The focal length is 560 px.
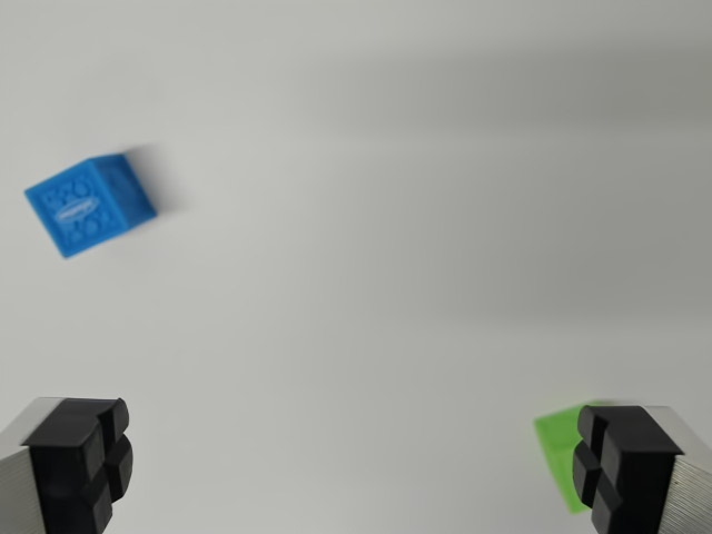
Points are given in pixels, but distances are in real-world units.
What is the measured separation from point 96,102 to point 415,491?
40.5cm

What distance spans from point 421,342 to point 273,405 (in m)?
0.137

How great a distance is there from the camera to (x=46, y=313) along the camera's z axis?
46.2 cm

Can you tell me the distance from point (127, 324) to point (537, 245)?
333 mm

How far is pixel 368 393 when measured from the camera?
1.542 feet

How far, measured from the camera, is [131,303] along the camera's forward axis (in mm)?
456

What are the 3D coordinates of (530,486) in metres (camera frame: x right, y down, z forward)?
(0.142, 0.188, 0.488)

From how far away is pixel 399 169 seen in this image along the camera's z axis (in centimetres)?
42.0

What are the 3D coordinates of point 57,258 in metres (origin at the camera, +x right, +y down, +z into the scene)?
(-0.243, -0.008, 0.449)

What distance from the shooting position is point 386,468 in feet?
1.604

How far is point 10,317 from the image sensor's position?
1.522 feet

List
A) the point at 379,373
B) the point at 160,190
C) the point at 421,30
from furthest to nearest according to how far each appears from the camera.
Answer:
the point at 379,373 → the point at 160,190 → the point at 421,30

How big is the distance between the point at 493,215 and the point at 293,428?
244mm

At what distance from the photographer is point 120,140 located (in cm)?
42.2

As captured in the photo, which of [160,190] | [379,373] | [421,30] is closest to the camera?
[421,30]

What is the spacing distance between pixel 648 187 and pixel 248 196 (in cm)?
29.7

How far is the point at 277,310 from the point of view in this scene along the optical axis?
1.488 ft

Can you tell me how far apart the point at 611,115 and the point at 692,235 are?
0.112 metres

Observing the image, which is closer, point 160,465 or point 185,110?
point 185,110

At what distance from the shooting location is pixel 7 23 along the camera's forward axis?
0.402m

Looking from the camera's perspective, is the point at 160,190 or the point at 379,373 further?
the point at 379,373

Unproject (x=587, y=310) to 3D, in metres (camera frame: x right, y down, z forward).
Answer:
(0.175, 0.033, 0.444)
